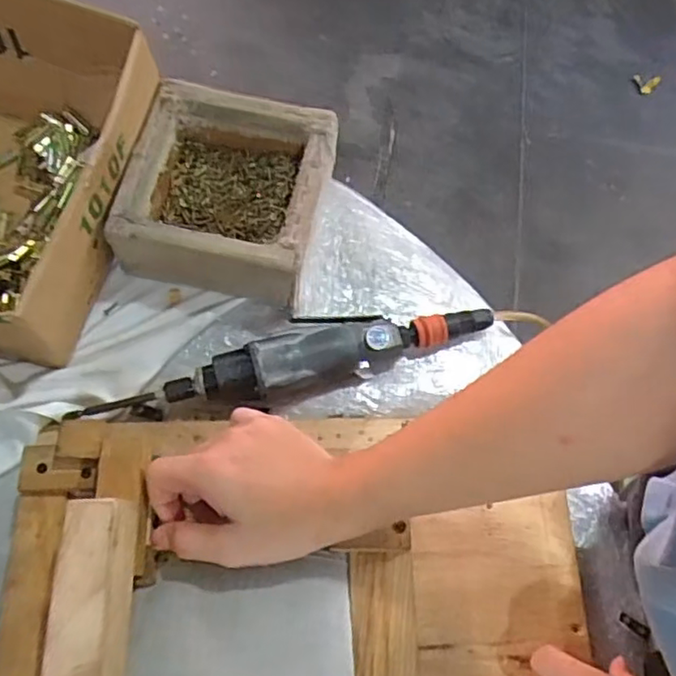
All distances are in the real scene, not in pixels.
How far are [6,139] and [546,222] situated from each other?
1238mm

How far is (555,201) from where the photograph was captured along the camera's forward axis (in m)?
1.594

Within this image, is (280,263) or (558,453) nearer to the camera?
(558,453)

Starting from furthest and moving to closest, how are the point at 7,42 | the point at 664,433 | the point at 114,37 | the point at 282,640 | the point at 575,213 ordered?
the point at 575,213 > the point at 7,42 > the point at 114,37 > the point at 282,640 > the point at 664,433

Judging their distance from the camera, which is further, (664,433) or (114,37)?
(114,37)

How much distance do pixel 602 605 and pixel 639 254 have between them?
3.914ft

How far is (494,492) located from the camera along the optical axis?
365 millimetres

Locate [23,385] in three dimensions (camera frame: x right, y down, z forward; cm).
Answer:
(-26.4, 4.0, 53.7)

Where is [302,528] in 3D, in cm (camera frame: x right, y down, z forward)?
(-2.2, 12.1, 40.7)

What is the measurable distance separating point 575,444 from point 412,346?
26.0 centimetres

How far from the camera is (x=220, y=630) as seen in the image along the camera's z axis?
0.433 m

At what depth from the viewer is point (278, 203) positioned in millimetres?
610

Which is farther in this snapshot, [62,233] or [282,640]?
[62,233]

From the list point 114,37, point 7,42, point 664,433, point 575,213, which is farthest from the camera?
point 575,213

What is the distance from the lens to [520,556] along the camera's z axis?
50.5cm

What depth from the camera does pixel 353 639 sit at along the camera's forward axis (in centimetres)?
44.6

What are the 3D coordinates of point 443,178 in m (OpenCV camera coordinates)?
(0.267, -0.401, 1.616)

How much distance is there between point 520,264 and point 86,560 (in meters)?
1.254

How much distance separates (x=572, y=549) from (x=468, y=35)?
1.727 meters

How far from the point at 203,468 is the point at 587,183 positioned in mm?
1472

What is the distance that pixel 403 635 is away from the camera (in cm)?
45.1

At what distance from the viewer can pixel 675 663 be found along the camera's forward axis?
1.101 ft

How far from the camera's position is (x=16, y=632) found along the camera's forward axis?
1.440 ft
